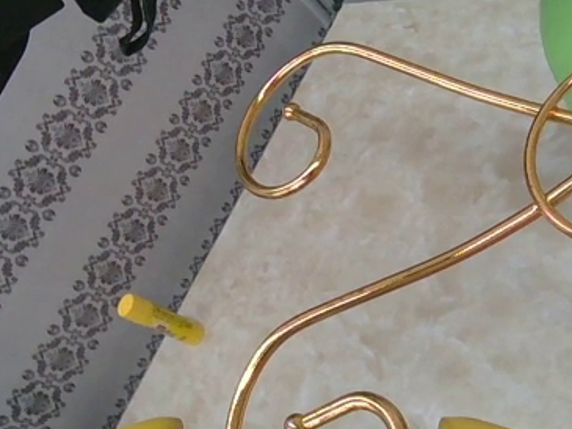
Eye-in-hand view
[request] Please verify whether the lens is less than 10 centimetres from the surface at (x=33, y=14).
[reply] No.
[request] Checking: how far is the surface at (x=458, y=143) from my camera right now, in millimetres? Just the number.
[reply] 594
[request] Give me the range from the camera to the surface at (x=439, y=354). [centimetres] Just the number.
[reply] 50.6
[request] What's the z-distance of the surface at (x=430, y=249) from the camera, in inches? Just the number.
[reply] 22.0
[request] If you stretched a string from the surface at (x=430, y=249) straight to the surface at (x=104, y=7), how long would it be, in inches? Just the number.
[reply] 14.4
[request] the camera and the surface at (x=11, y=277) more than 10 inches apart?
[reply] Yes.
